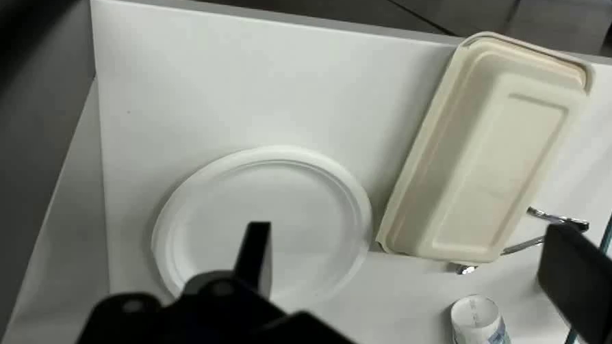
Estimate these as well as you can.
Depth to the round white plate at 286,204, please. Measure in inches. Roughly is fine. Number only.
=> 20
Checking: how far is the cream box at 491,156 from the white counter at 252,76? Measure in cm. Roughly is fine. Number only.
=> 23
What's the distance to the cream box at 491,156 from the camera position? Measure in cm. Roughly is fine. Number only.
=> 46
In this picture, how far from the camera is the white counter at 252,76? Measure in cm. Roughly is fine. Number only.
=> 44
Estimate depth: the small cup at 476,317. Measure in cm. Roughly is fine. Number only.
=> 65
